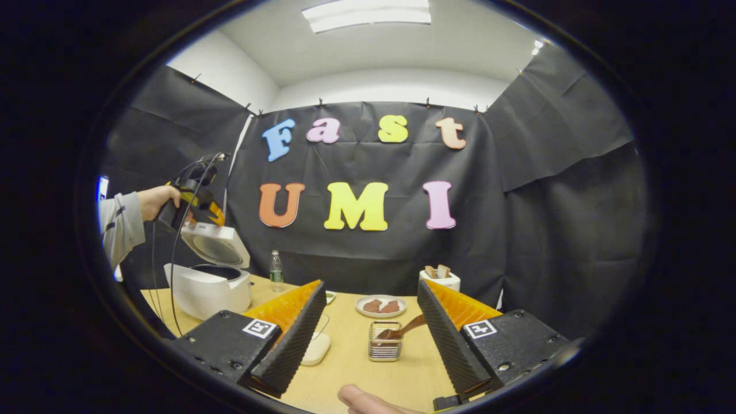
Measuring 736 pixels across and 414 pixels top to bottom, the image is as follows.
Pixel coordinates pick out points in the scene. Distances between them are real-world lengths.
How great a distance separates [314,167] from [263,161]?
1.400 ft

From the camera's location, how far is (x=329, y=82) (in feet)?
6.155

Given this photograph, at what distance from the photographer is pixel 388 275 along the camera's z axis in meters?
0.939

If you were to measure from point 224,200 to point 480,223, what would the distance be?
5.594 feet

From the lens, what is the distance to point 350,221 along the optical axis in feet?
3.391

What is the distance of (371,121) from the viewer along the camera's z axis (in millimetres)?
1168

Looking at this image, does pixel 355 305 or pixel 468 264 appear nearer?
pixel 355 305

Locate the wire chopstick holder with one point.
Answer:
(384, 344)

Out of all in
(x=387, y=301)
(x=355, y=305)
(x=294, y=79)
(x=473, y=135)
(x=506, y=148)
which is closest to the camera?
(x=355, y=305)

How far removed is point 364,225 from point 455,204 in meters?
0.532

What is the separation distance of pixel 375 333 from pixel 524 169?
1.096m

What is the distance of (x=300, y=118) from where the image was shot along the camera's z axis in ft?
3.969

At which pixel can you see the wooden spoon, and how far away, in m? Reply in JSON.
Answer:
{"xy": [406, 329], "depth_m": 0.303}

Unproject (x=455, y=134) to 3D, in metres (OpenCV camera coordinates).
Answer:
(0.588, -0.610, 1.102)

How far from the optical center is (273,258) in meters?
0.737

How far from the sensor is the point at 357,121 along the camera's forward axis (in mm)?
1171

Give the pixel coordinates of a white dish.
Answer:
[317,348]

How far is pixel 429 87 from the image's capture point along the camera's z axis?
1670 millimetres

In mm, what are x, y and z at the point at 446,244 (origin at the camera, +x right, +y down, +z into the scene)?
(411, 212, 940)

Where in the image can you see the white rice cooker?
[204, 295]

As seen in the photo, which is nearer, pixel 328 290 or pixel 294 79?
pixel 328 290
